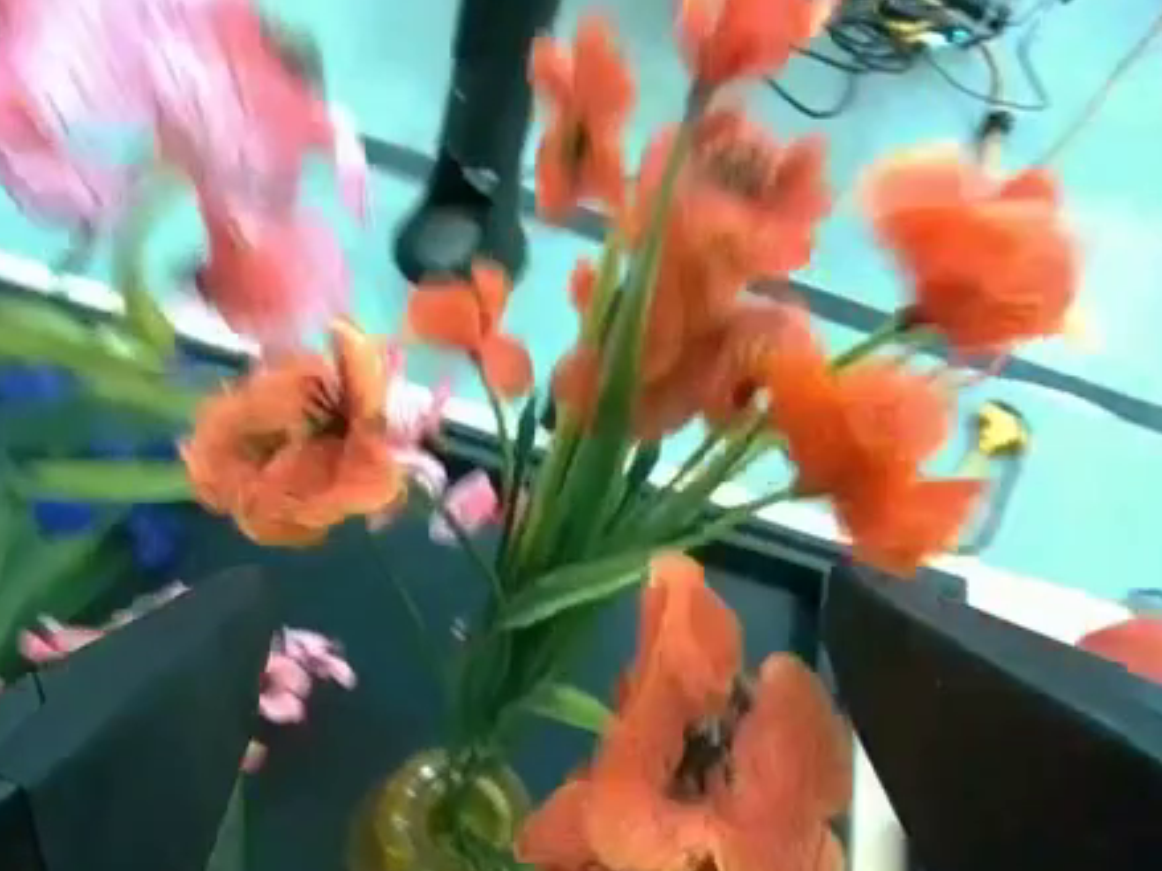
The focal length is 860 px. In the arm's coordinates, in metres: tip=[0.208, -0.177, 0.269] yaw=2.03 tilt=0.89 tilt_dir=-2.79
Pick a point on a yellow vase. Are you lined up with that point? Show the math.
Yellow vase: at (427, 837)
Where the gripper would land if lowered straight down: (444, 811)
Gap right in the image ≈ -0.004 m
Gap up in the image ≈ -0.007 m
Image right, in the arm's axes = (cos(yaw), sin(yaw)) = (cos(2.03), sin(2.03)) = (-0.443, 0.896)
Image up, in the arm's axes = (-sin(yaw), cos(yaw)) = (-0.896, -0.443)
Move = gap right × image right + gap up × image up = -0.004 × (-0.443, 0.896) + (-0.007) × (-0.896, -0.443) = (0.008, 0.000) m
New position = tip + move = (0.208, -0.177) + (0.008, 0.000) = (0.216, -0.177) m
Distance to move = √(0.008² + 0.000²) = 0.008 m
Lined up (within 0.02 m)? 0.008 < 0.02, so yes
